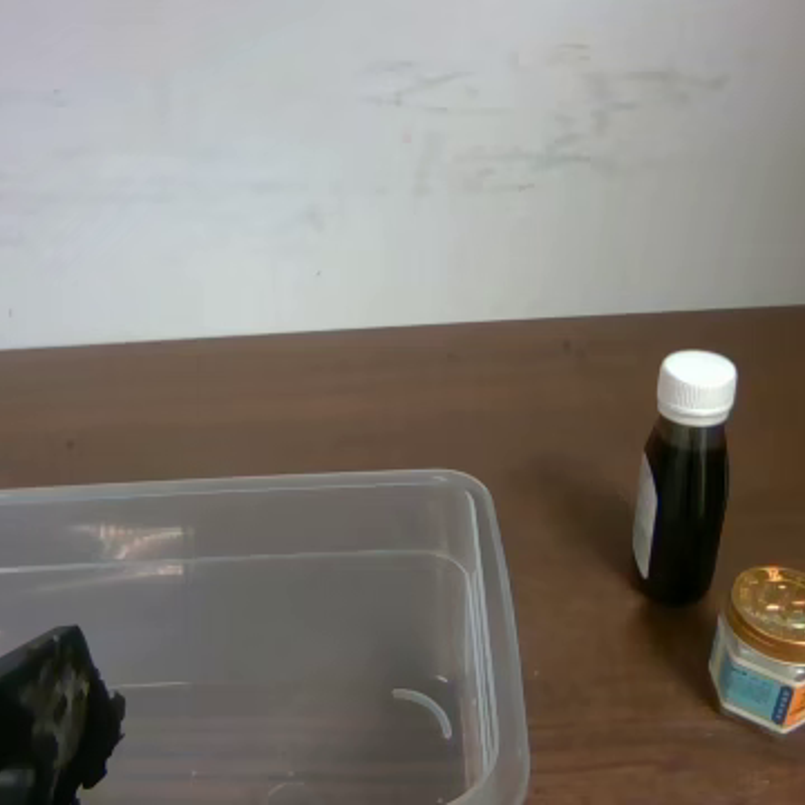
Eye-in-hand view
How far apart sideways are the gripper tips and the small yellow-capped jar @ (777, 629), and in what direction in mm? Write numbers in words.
Right one hundred eighteen millimetres.

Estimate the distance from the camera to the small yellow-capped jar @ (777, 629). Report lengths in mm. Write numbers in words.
Two hundred fifty-six millimetres.

